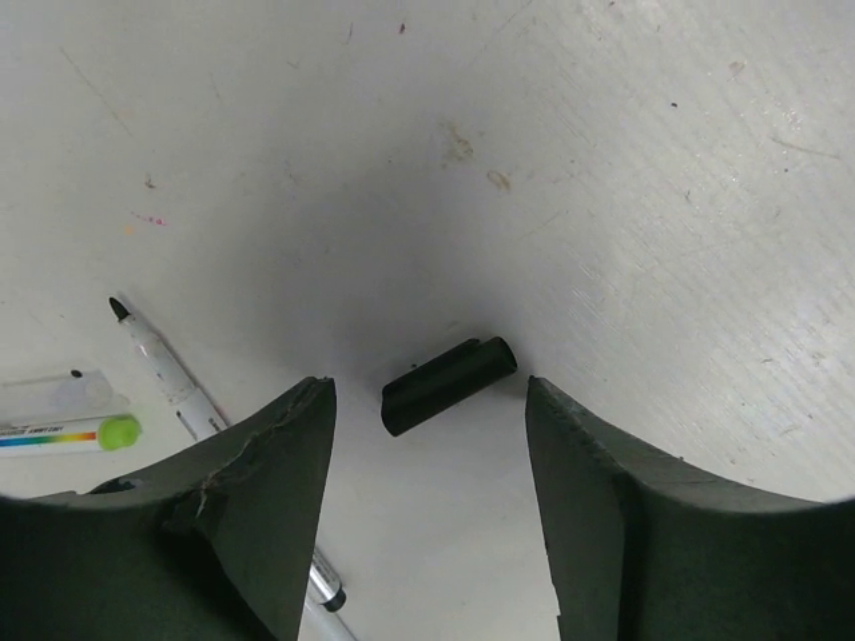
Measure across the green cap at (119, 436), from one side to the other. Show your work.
Actual size: about 1.0 cm
Opposite edges: (117, 416), (121, 448)
Size in the image = sqrt((121 - 117)^2 + (448 - 416)^2) = 32 px
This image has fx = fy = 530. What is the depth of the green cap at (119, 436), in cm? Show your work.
Distance = focal length * actual size / size in the image = 530 * 1.0 / 32 = 16.6 cm
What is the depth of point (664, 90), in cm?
11.4
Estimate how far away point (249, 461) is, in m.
0.086
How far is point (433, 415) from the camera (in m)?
0.150
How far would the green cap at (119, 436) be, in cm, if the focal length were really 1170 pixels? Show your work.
Distance = focal length * actual size / size in the image = 1170 * 1.0 / 32 = 36.6 cm
